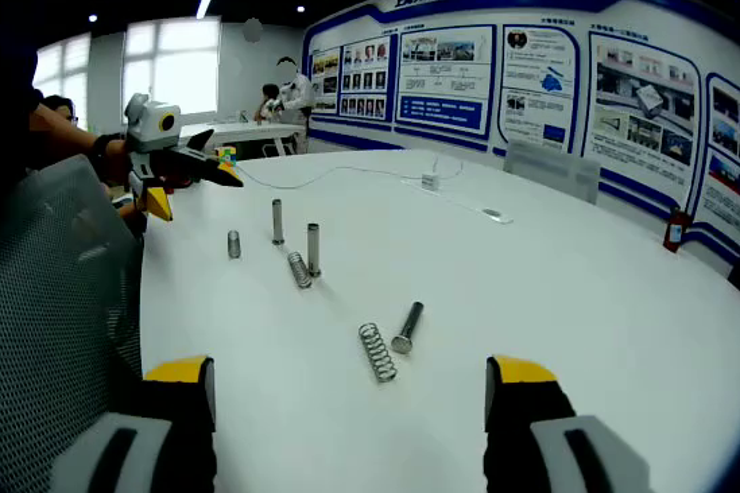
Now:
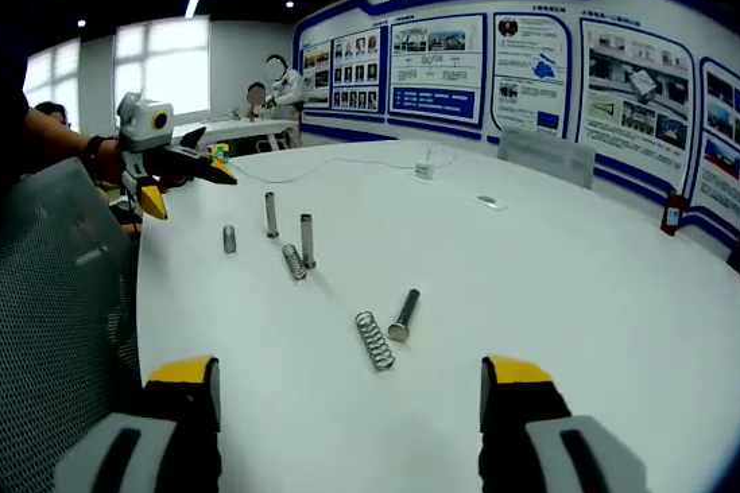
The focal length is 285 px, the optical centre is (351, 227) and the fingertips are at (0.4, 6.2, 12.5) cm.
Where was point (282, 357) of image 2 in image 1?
[285, 365]
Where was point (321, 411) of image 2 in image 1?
[323, 419]
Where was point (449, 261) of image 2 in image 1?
[453, 274]
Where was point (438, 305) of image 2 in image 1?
[442, 317]
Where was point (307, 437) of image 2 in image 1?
[309, 443]
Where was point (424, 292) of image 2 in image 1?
[428, 305]
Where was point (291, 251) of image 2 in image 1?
[297, 259]
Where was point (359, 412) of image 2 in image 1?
[360, 421]
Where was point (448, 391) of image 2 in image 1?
[449, 402]
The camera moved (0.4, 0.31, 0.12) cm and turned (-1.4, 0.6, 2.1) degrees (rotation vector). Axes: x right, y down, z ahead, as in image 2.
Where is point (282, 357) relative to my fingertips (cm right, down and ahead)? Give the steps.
In image 1: (285, 365)
Lens distortion: too large to triangulate
Estimated depth ≈ 18.8 cm
Right of the camera ≈ -5.0 cm
Down from the camera ≈ 9.5 cm
From the fingertips = (right, down, depth) - fingertips = (-5.0, 9.5, 18.8) - (0.4, 6.2, 12.5) = (-5.4, 3.3, 6.3) cm
Between the fingers? no
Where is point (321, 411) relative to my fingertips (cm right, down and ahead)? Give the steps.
In image 1: (323, 419)
Lens distortion: too large to triangulate
Estimated depth ≈ 14.9 cm
Right of the camera ≈ -1.9 cm
Down from the camera ≈ 11.4 cm
From the fingertips = (right, down, depth) - fingertips = (-1.9, 11.4, 14.9) - (0.4, 6.2, 12.5) = (-2.3, 5.2, 2.4) cm
Between the fingers? no
